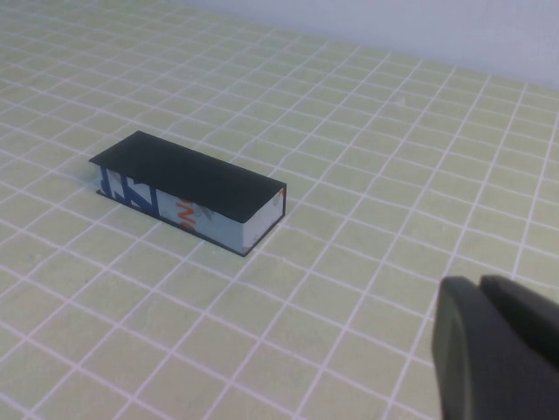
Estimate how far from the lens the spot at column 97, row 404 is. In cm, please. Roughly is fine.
35 centimetres
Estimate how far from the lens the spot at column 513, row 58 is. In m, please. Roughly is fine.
0.72 metres
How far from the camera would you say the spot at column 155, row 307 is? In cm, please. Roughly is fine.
41 centimetres
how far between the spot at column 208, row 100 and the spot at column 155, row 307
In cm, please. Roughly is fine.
35 centimetres
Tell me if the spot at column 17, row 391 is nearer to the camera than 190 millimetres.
no
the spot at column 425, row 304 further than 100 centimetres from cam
no
